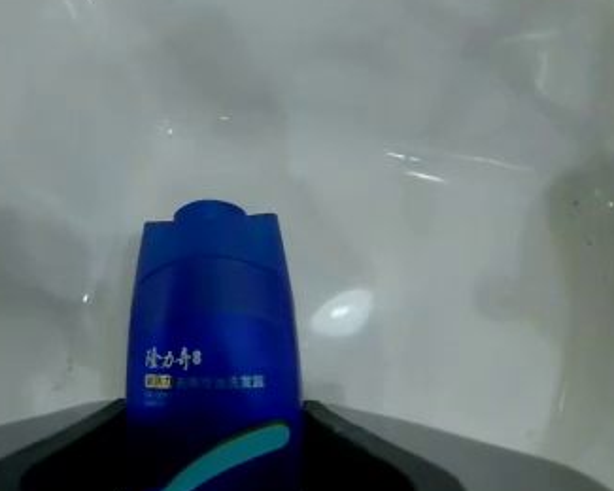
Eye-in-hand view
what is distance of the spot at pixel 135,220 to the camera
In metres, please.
That's 0.111 metres.

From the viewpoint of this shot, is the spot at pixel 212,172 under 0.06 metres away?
no

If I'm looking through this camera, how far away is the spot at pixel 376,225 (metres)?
About 0.127 metres.

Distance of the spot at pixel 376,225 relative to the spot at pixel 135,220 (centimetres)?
approx 10.6 centimetres

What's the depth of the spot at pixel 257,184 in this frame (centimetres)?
About 12.3 centimetres.

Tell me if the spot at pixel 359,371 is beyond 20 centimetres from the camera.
no

